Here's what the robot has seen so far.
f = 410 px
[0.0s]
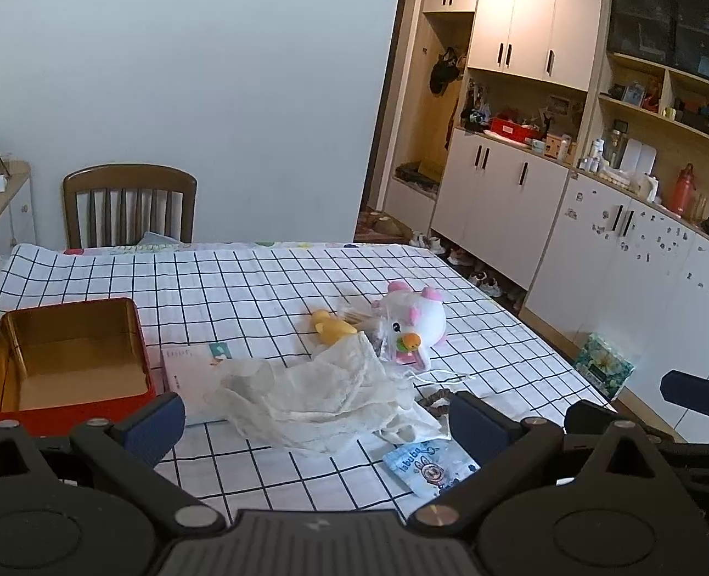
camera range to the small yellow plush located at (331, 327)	55 centimeters
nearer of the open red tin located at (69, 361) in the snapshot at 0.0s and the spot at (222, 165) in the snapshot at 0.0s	The open red tin located at (69, 361) in the snapshot at 0.0s
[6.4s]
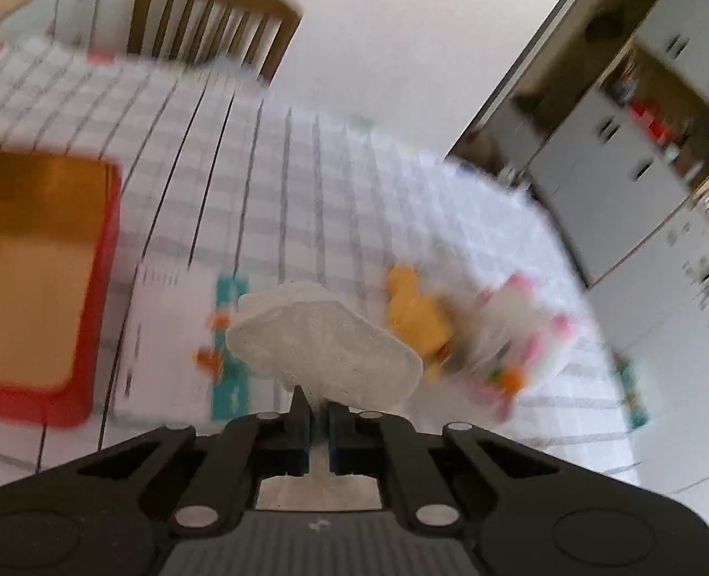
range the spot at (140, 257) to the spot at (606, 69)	281 centimeters
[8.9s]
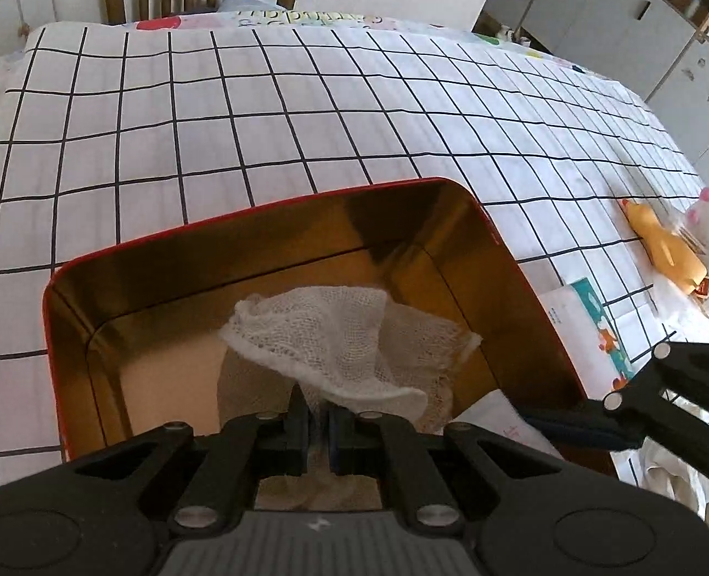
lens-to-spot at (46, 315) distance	11 centimeters
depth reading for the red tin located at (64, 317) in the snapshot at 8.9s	12 centimeters
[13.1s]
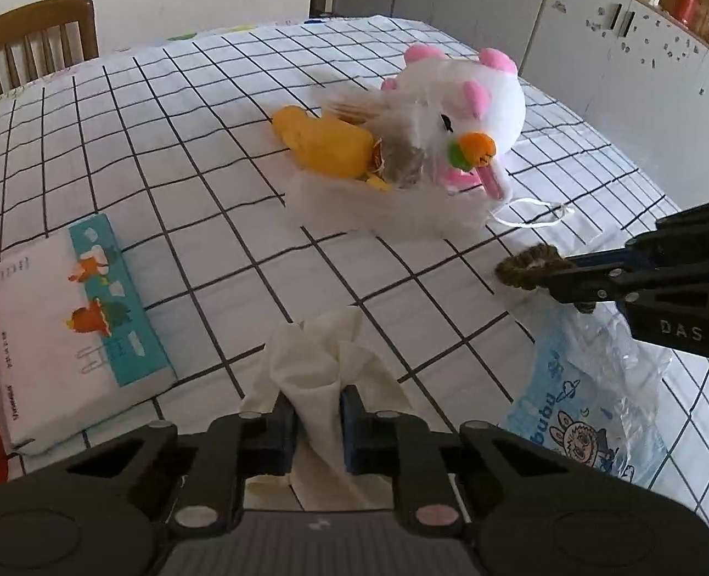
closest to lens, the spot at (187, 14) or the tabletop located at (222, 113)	The tabletop located at (222, 113)
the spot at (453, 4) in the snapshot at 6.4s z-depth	99 centimeters
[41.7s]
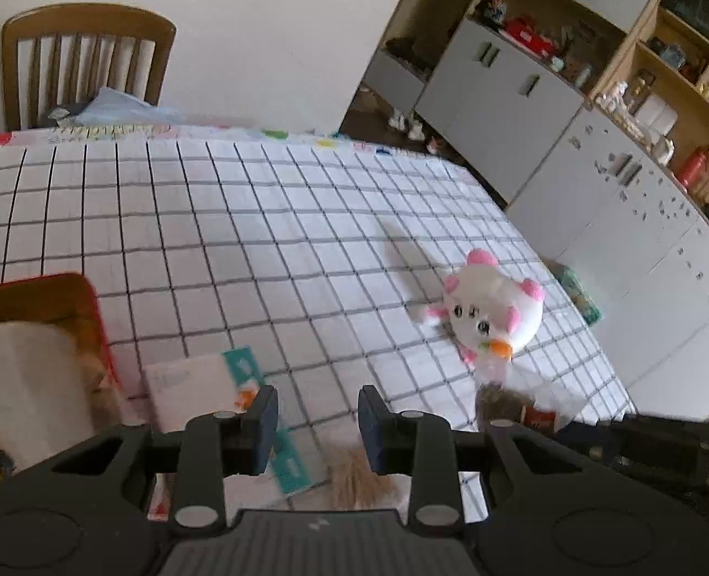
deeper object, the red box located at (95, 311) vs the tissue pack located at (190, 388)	The tissue pack
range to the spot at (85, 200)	34 centimeters
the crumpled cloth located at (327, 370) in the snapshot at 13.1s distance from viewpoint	15 centimeters
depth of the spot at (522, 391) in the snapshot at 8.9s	18 centimeters
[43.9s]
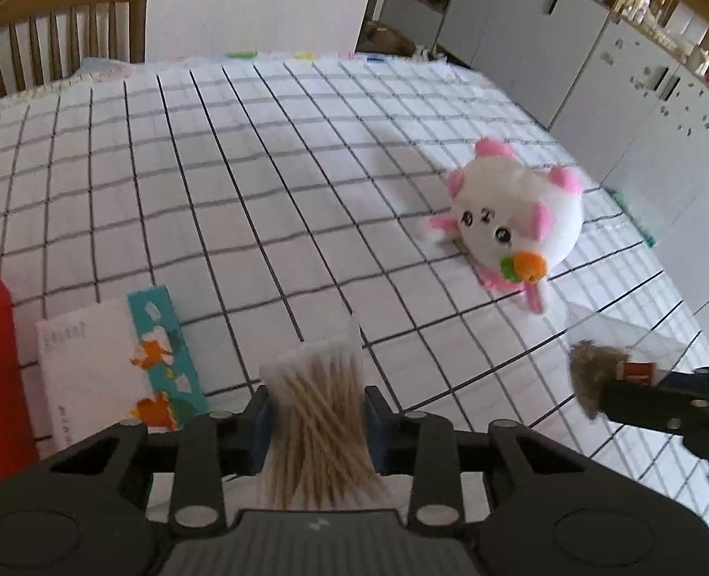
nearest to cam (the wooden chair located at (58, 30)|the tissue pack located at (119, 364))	The tissue pack
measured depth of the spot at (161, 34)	88 centimeters
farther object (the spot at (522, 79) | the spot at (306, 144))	The spot at (522, 79)
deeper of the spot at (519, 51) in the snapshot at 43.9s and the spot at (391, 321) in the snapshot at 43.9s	The spot at (519, 51) in the snapshot at 43.9s
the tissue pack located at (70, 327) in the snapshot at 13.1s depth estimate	16 centimeters
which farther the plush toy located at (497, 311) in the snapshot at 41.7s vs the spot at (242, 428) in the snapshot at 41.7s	The plush toy located at (497, 311) in the snapshot at 41.7s
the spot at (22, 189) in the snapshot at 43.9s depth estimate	25 centimeters
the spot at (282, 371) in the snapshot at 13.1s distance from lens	14 centimeters
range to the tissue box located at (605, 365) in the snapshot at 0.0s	187 centimeters
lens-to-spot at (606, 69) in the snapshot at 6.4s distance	198 centimeters
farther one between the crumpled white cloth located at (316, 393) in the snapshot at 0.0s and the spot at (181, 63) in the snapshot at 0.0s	The spot at (181, 63) in the snapshot at 0.0s
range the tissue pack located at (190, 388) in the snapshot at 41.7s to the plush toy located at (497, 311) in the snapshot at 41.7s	29 centimeters
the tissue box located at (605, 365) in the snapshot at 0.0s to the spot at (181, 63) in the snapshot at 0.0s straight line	233 centimeters
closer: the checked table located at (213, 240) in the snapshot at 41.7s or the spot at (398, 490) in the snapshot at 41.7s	The spot at (398, 490) in the snapshot at 41.7s
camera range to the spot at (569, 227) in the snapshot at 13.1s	30 centimeters
